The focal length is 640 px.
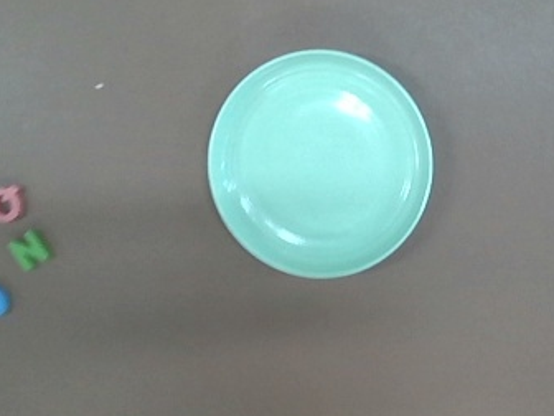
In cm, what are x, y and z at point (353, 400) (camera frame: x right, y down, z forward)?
(7.6, 19.2, 61.7)

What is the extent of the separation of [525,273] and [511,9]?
0.762ft

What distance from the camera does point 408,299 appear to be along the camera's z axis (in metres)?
0.59

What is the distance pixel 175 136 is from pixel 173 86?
44 millimetres

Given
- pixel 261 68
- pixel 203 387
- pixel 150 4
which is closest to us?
pixel 261 68

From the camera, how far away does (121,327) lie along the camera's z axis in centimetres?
64.9

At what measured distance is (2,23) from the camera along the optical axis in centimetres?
62.1

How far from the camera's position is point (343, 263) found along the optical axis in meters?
0.58

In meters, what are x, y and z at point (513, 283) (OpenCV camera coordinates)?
(0.221, 0.069, 0.573)

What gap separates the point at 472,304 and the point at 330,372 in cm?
15.4

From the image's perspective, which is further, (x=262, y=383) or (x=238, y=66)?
(x=262, y=383)

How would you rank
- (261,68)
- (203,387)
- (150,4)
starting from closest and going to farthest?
(261,68) < (150,4) < (203,387)

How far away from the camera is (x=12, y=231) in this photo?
652 mm

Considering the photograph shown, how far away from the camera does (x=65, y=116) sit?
0.62 m

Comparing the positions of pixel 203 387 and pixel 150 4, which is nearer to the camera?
pixel 150 4

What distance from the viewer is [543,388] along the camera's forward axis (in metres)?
0.58

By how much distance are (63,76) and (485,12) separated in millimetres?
379

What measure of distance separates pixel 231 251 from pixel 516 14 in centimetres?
33.1

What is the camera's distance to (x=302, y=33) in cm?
57.5

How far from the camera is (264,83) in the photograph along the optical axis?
0.57m

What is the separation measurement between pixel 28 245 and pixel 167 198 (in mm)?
147

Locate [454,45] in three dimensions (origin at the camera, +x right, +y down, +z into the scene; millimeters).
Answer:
(153, -140, 553)

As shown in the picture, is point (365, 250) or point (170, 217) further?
point (170, 217)
